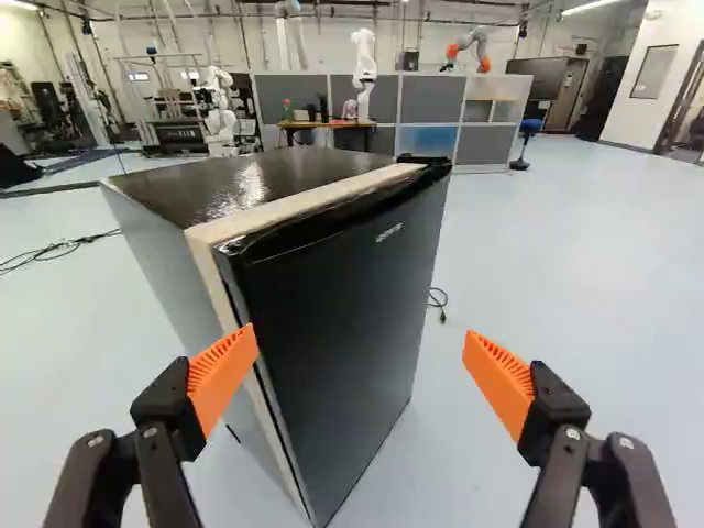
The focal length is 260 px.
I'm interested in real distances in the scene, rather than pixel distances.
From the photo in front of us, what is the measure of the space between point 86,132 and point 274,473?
9.039 meters

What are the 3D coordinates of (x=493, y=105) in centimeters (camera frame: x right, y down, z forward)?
(169.0, -225.9, 338.4)

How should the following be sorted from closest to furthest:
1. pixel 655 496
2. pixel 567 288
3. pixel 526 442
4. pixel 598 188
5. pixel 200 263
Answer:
1. pixel 655 496
2. pixel 526 442
3. pixel 200 263
4. pixel 567 288
5. pixel 598 188

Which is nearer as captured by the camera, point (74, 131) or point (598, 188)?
point (598, 188)

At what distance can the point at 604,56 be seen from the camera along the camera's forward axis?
651.9 centimetres

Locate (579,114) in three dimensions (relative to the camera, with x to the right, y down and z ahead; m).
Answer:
(6.091, -4.619, 7.243)

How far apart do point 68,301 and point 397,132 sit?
3.599 meters

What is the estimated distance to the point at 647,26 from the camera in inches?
197.08

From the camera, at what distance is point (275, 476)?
688mm

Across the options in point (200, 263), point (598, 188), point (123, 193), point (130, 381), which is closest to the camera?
point (200, 263)

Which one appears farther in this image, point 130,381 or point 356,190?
point 130,381

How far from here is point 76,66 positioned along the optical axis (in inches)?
201.57

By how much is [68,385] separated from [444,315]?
1620 millimetres

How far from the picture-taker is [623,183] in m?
3.561

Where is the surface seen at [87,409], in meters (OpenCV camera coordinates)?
(-0.988, 0.471, 0.899)

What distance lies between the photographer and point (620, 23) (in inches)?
234.52

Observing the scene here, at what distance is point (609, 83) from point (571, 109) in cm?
108.9

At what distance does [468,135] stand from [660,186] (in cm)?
273.1

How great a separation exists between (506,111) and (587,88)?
6166 millimetres

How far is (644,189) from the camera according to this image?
328.8 centimetres

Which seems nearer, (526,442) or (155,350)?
(526,442)

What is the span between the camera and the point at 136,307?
1.376 metres

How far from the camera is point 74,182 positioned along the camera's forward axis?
3.649 m
